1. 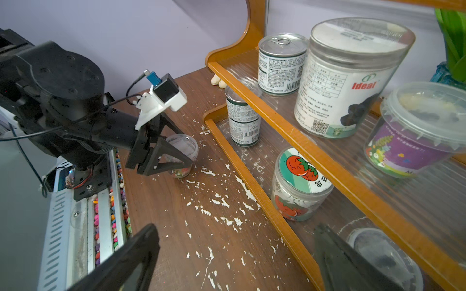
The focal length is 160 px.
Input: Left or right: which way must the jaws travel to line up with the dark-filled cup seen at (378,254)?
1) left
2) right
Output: 2) right
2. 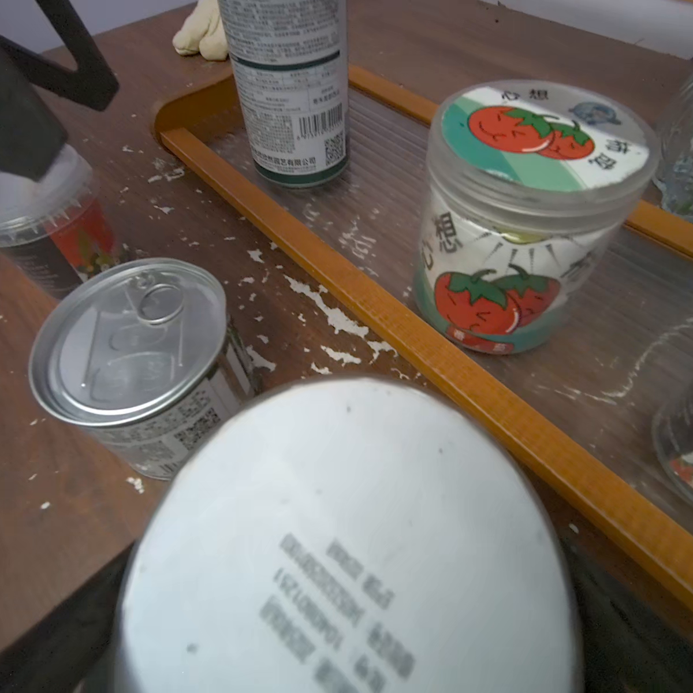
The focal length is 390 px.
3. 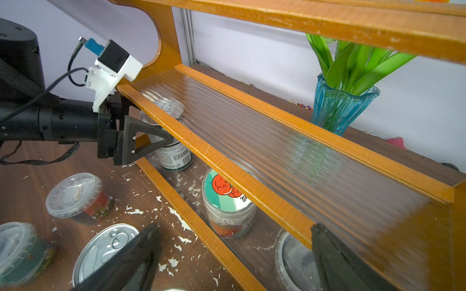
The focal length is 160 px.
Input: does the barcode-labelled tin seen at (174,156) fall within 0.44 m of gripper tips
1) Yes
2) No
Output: 1) Yes
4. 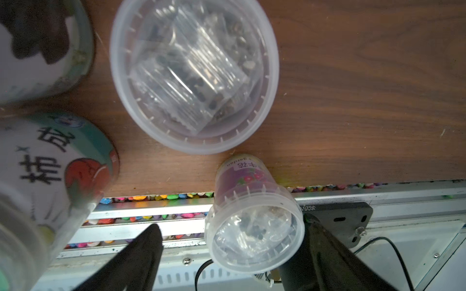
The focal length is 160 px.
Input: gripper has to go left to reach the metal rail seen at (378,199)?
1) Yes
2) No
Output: 2) No
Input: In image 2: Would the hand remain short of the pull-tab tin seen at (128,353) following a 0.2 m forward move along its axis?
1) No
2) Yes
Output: 1) No
